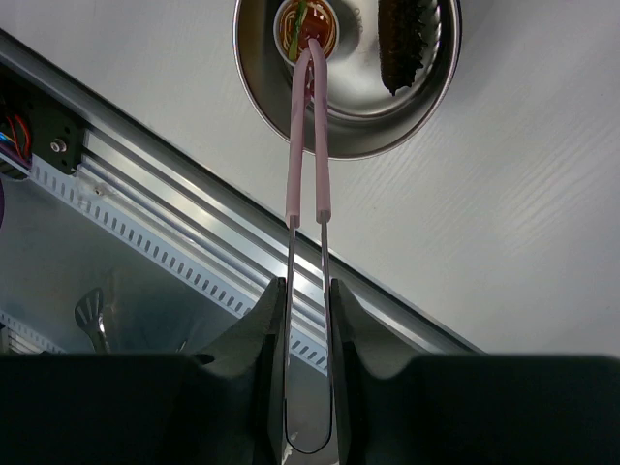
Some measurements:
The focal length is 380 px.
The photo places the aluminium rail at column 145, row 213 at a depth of 15.3 inches.
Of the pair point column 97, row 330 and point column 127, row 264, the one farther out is point column 97, row 330.
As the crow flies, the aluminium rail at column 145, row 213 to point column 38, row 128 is 5.0 inches.
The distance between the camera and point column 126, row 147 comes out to 13.9 inches.
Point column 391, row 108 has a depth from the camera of 9.9 inches.
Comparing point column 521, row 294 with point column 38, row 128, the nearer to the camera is point column 521, row 294.
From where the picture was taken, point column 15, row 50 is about 13.2 inches away.
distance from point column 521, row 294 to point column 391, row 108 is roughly 7.3 inches
